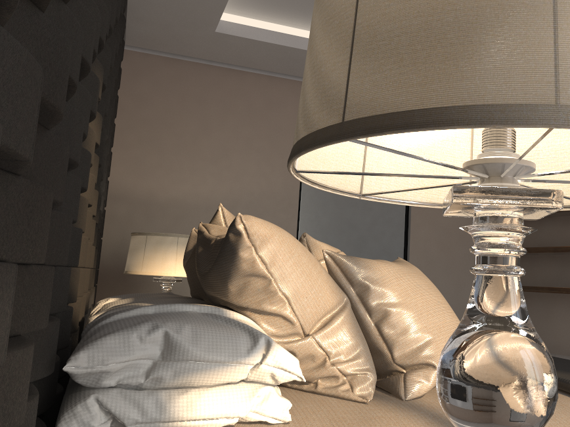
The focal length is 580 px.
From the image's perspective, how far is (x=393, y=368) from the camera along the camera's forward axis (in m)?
1.51

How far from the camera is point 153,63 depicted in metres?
4.43

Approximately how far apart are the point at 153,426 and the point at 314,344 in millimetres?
441

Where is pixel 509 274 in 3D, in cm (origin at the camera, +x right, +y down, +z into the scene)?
(23, 6, 58)

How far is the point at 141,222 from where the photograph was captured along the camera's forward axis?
14.1 feet

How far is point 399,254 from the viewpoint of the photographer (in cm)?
485

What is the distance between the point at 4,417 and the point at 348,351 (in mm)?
889

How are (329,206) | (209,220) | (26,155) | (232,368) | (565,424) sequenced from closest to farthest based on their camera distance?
(26,155) → (232,368) → (565,424) → (209,220) → (329,206)

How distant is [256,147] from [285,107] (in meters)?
0.42

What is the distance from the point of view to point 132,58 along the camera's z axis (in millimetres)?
4397

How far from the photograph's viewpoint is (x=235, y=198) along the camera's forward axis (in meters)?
4.49

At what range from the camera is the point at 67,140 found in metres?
1.12

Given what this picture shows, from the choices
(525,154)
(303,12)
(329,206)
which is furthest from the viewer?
(329,206)

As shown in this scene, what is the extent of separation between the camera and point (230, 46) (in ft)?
13.6

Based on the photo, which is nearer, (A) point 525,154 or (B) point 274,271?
(A) point 525,154

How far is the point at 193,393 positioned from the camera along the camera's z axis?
1.18 metres

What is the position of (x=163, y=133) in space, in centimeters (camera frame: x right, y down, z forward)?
(-89, -59, 440)

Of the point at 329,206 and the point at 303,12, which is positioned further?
the point at 329,206

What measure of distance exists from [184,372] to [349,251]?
3636 millimetres

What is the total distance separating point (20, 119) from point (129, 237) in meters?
3.81

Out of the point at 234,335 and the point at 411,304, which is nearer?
the point at 234,335

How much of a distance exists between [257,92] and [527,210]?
4.18 metres

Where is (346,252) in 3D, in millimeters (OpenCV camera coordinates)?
(505, 319, 4736)
